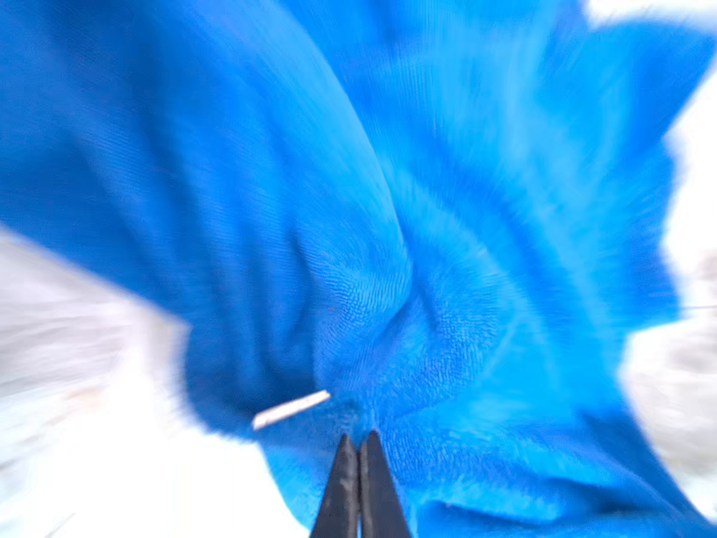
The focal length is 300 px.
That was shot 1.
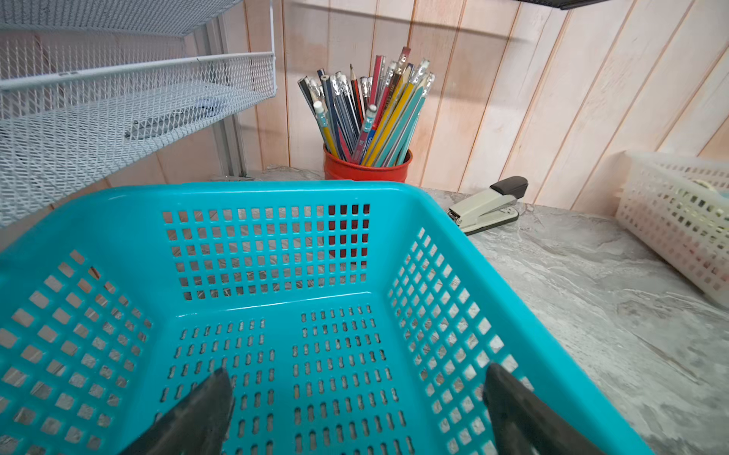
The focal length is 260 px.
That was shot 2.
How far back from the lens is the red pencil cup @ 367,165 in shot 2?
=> 25.8 cm.
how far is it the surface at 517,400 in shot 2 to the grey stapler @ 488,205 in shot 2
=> 33.2 cm.
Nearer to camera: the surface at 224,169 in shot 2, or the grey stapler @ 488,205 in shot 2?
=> The grey stapler @ 488,205 in shot 2.
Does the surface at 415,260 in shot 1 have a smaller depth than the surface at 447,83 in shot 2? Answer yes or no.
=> Yes.
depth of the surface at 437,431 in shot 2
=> 16.3 cm.
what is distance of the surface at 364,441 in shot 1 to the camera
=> 8.5 cm.
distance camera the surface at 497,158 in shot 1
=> 11.4 cm.
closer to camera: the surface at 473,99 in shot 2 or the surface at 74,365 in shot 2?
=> The surface at 74,365 in shot 2.
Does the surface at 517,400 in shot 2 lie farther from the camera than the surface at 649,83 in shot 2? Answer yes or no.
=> No.
